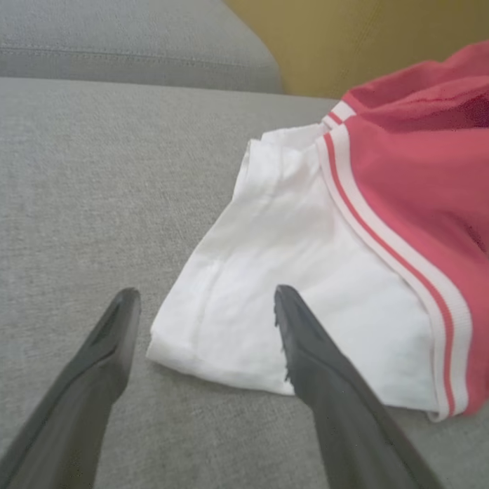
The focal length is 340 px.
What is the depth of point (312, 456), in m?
0.119
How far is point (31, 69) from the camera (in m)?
0.370
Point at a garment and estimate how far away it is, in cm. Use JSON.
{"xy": [452, 158], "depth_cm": 15.7}
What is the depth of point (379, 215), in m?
0.175
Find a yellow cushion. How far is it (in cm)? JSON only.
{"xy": [337, 41], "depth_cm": 49.1}
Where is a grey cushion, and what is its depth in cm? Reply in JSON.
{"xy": [168, 43], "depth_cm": 43.4}
